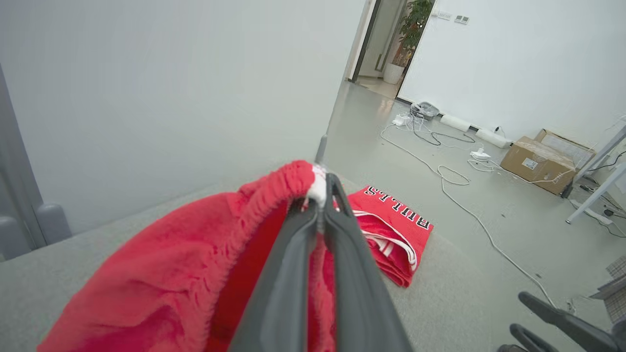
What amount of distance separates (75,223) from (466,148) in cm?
303.9

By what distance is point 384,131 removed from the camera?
2.375 metres

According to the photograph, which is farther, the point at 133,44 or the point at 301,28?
the point at 301,28

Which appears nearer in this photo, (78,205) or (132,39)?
(132,39)

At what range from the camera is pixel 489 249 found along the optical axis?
114.5cm

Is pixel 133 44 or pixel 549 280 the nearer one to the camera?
pixel 133 44

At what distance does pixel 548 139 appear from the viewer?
9.210 feet

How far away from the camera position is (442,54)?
3381mm

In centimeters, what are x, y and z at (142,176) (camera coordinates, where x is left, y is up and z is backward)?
(42.1, -2.0, -58.3)

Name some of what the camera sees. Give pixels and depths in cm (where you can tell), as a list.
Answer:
- cardboard box [538, 159]: 215.2 cm
- garment [170, 274]

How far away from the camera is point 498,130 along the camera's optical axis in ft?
10.478

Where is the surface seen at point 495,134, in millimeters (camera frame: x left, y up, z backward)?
(-2458, 454, -3142)

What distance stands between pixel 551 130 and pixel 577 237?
2044 mm

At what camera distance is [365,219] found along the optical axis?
1.389 feet

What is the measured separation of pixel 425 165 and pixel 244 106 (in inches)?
63.13

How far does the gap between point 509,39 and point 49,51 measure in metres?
4.030

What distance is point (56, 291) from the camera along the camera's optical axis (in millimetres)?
224

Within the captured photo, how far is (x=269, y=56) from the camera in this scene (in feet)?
2.314
